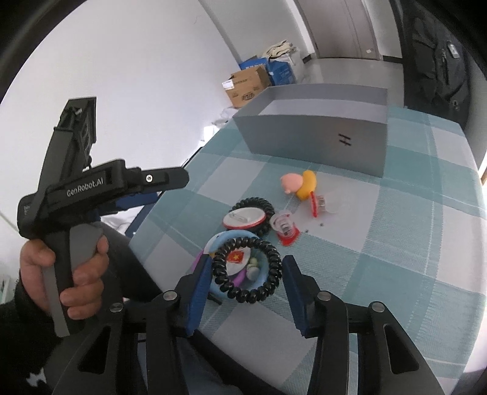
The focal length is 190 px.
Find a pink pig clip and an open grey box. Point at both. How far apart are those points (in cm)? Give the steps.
Pink pig clip: pixel (292, 181), depth ~ 16.7 cm
Open grey box: pixel (316, 137), depth ~ 16.6 cm
Difference in the image plane ~ 5.3 cm
Depth difference = 16.7 - 16.6 = 0.1 cm
Straight-line distance = sqrt(difference in the image plane**2 + depth difference**2) = sqrt(5.3**2 + 0.1**2) = 5.3 cm
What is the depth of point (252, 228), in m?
0.164
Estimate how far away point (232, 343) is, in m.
0.121
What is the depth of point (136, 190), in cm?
11.2
